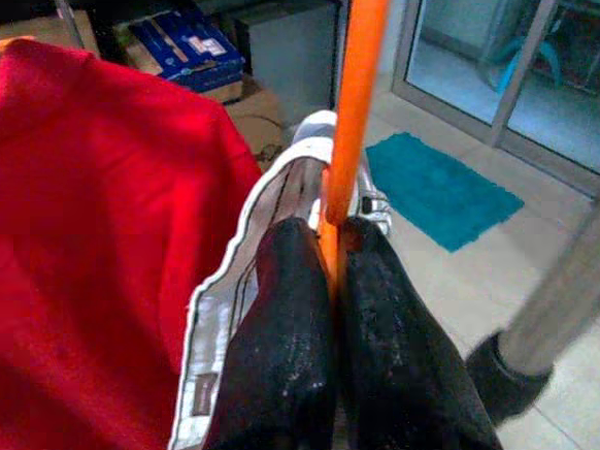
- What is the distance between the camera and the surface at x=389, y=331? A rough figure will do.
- 6 centimeters.
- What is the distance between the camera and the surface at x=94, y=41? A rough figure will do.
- 89 centimeters.
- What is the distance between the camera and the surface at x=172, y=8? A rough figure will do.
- 106 centimeters.
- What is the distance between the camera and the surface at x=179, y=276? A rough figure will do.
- 34 centimeters.
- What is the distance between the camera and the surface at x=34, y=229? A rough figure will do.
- 28 centimeters.
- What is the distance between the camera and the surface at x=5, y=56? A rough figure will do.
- 21 centimeters.
